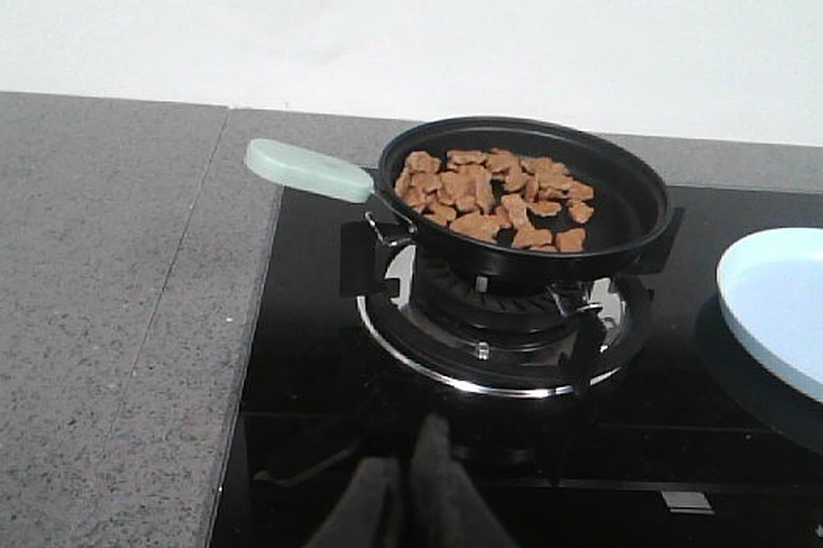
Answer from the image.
Is the pale mint handle farther from the camera than the round black frying pan, or is it the other way around?
[A] the pale mint handle
[B] the round black frying pan
B
need distance the round black frying pan at (519,194) to the pale mint handle at (309,166)
[A] 28.1 cm
[B] 53.9 cm
[C] 14.6 cm
C
How long is the pale mint handle in reality?
[A] 6.3 cm
[B] 3.0 cm
[C] 12.9 cm
[D] 1.5 cm
A
